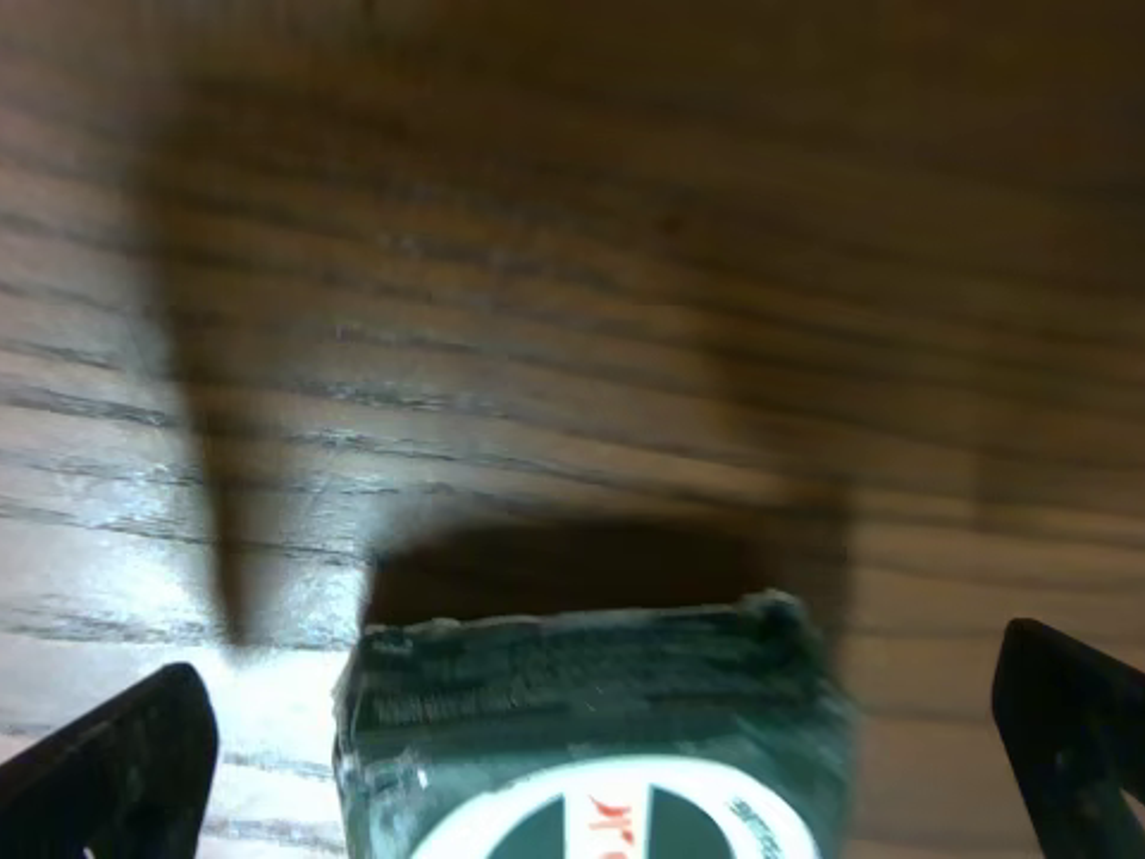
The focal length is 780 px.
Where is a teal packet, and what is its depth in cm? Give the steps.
Location: (592, 736)
Opposite edges: (339, 725), (850, 725)
Apparent size = 850 − 339 = 511 px
Physical size ≈ 6.2 cm
Distance from the camera = focal length × physical size / apparent size = 780 × 6.2 / 511 = 9.5 cm
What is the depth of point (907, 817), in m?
0.138
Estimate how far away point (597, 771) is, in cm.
8.7
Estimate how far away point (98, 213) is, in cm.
8.1
